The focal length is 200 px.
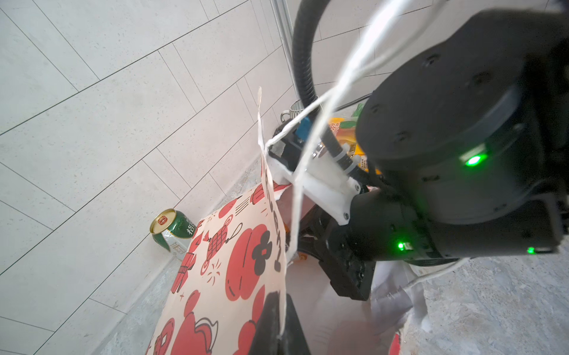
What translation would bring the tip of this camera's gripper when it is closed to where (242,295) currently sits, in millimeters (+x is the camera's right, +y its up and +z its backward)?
(-18, -6, -20)

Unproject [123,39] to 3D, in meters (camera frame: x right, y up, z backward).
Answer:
(-0.279, 0.257, -0.365)

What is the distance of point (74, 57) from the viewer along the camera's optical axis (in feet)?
1.05

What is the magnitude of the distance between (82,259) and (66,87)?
11.05 inches

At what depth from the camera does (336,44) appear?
617mm

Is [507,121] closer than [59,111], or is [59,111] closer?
[507,121]

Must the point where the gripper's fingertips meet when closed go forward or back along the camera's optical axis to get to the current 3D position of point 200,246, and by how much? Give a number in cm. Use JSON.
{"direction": "forward", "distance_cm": 10.6}

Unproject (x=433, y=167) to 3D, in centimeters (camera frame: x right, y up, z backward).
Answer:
(6.1, 0.7, -7.6)

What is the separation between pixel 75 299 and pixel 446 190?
560mm

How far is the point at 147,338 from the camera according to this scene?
1.162ft

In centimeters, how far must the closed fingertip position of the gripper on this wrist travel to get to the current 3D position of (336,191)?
8.0

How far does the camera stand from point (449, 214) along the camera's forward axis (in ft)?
0.29

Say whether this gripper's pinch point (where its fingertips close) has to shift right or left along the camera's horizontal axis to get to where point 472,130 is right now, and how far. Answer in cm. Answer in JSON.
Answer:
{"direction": "right", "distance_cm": 6.4}

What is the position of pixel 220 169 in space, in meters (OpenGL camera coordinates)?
(-0.160, 0.050, -0.570)

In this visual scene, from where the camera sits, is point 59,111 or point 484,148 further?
point 59,111

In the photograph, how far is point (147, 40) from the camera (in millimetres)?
392

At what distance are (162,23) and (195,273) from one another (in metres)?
0.48

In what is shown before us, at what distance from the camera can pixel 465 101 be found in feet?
0.22

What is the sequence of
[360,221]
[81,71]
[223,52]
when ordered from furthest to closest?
[223,52] > [81,71] > [360,221]

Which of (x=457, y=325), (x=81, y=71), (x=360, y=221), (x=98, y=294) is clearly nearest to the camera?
(x=360, y=221)

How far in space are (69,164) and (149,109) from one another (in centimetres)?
16.4

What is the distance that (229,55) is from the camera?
0.54 m

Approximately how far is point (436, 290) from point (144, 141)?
550mm

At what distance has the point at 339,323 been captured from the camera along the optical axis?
0.861ft

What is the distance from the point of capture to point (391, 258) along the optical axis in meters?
0.13

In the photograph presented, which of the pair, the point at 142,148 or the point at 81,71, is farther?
the point at 142,148

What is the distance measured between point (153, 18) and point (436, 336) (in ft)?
2.15
